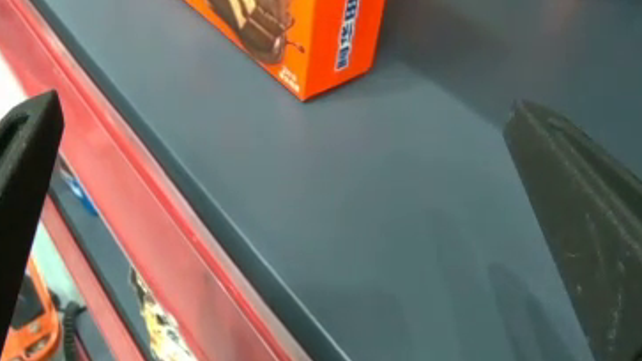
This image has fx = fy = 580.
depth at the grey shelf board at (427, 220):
0.23 metres
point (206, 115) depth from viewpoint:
0.26 metres
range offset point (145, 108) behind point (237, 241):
0.04 metres
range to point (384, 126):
0.26 metres
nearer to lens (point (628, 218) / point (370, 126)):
Point (628, 218)
